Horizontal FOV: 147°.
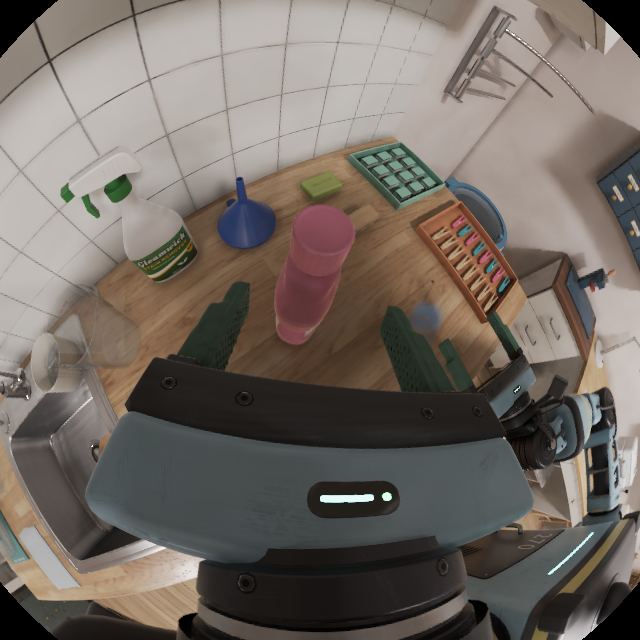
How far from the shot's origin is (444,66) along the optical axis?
347 millimetres

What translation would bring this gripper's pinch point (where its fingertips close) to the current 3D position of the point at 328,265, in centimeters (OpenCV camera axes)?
(0.7, -3.5, 3.7)

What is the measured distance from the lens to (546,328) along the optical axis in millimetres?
899

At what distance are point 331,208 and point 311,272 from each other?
0.055 metres

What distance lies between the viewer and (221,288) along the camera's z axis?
409 millimetres

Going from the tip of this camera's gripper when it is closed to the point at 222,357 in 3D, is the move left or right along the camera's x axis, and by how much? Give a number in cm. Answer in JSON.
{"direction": "left", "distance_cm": 4.0}

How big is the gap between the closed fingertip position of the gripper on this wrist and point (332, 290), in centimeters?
10.6

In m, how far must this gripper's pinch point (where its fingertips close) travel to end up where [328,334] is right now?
0.269

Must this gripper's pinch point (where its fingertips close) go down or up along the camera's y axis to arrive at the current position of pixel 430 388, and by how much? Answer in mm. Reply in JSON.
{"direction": "down", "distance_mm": 36}

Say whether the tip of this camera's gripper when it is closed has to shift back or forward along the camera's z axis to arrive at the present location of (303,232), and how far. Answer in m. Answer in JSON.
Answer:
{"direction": "forward", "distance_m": 0.023}

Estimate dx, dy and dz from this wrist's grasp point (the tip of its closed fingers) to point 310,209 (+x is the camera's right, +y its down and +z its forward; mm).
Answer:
(-6, -79, 29)

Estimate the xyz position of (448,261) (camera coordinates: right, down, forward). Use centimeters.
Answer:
(27.2, -12.4, 47.0)

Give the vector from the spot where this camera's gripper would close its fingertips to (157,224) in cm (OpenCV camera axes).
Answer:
(-22.5, -12.5, 12.6)

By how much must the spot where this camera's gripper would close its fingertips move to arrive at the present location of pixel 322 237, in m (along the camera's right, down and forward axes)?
(0.003, -0.053, 0.024)

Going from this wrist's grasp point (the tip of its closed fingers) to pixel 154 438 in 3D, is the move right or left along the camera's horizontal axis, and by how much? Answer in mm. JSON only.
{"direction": "left", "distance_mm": 34}

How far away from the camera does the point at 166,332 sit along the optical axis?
37.6 cm

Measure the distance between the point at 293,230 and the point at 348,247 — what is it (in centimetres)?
4.3

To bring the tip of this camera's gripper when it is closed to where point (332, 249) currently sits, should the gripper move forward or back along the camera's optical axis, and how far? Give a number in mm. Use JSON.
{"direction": "forward", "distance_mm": 23}

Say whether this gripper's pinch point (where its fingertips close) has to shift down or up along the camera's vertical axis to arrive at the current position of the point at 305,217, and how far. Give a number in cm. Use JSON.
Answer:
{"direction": "up", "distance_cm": 7.1}

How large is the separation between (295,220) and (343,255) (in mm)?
45
